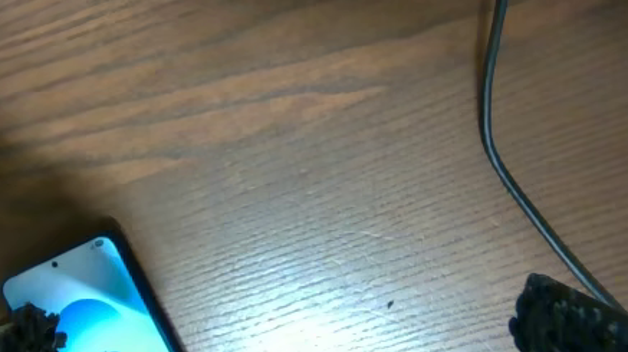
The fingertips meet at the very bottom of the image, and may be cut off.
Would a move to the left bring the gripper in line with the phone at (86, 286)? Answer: Yes
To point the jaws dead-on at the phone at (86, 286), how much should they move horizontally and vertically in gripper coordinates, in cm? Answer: 9 left, 9 down
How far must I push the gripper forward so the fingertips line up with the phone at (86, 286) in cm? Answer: 12
